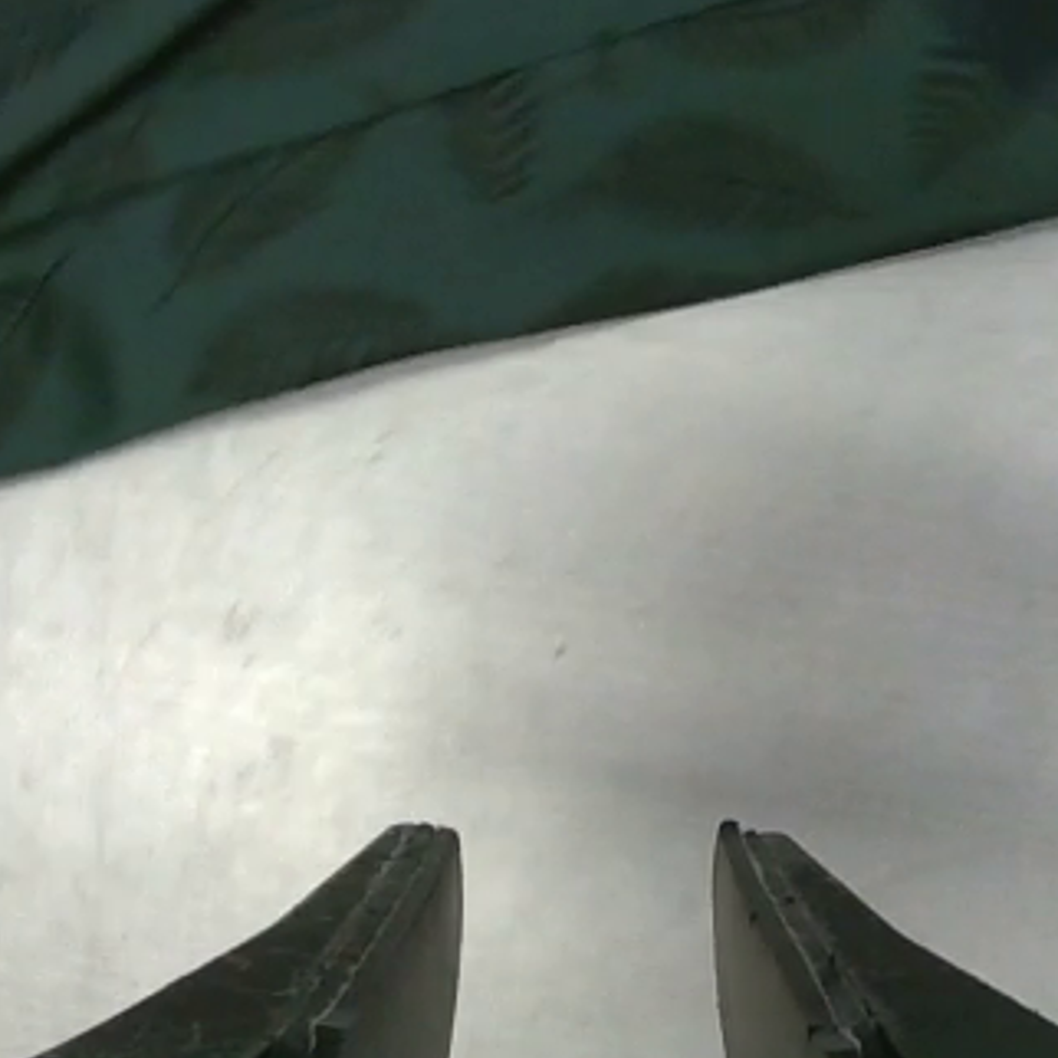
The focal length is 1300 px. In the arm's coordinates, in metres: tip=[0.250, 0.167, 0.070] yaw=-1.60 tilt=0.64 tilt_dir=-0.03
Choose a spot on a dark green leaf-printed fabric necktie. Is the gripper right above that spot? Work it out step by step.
Dark green leaf-printed fabric necktie: at (139, 162)
Spot straight below the gripper: (569, 692)
Offset right in the image ≈ -0.066 m
Offset up in the image ≈ 0.084 m
Image right, in the arm's axes = (cos(yaw), sin(yaw)) = (cos(-1.60), sin(-1.60)) = (-0.029, -1.000)
Image up, in the arm's axes = (-sin(yaw), cos(yaw)) = (1.000, -0.029)
Move = offset right × image right + offset up × image up = -0.066 × (-0.029, -1.000) + 0.084 × (1.000, -0.029) = (0.086, 0.064) m
Target = tip + move = (0.250, 0.167) + (0.086, 0.064) = (0.336, 0.231) m
Distance to move = √(0.086² + 0.064²) = 0.107 m
Lined up (within 0.02 m)? 0.107 ≥ 0.02, so no
